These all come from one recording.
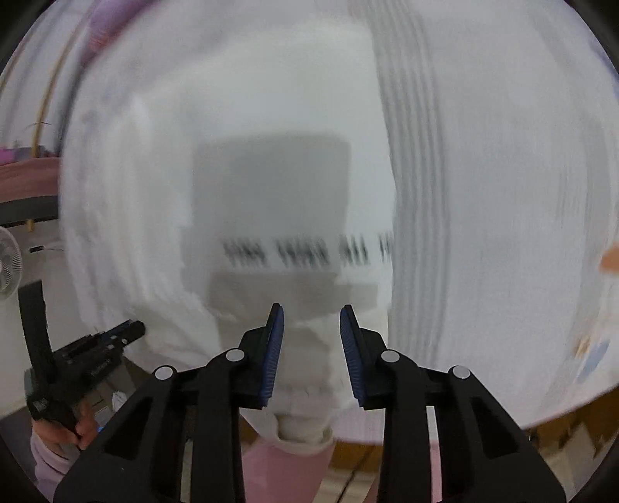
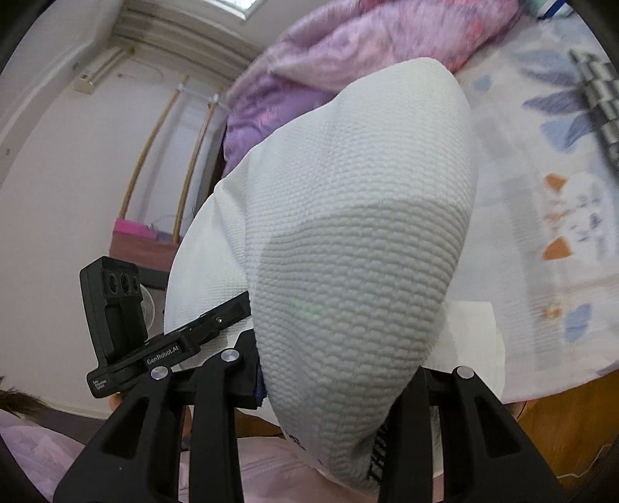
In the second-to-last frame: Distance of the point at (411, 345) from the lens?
16.8 centimeters

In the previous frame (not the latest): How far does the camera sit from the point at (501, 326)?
12.9 centimeters

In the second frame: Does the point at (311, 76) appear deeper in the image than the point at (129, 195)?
no

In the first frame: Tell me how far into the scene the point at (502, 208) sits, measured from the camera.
13.0 centimeters

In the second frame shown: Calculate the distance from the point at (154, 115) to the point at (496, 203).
299.8 centimeters

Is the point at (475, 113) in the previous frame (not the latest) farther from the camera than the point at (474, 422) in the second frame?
yes

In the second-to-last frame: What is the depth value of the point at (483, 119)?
12.5 centimeters

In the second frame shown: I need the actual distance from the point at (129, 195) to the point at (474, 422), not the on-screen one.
211.2 centimeters

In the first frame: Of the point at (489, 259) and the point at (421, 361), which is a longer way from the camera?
the point at (421, 361)

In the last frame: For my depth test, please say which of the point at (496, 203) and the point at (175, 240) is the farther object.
the point at (175, 240)

